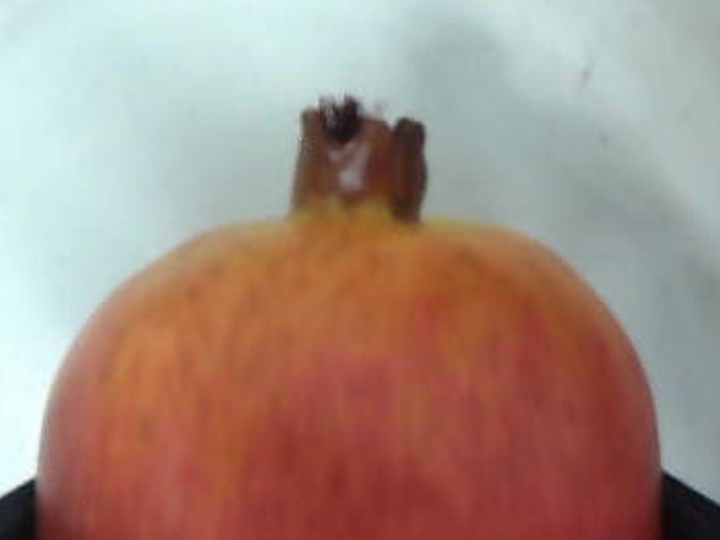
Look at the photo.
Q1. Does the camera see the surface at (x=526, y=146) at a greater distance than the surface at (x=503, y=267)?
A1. yes

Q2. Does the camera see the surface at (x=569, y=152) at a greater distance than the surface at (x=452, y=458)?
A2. yes

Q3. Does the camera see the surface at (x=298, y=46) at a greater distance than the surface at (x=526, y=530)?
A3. yes

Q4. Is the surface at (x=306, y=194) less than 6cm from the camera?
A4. no

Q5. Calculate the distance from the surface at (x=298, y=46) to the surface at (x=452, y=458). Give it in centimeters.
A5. 8.4cm

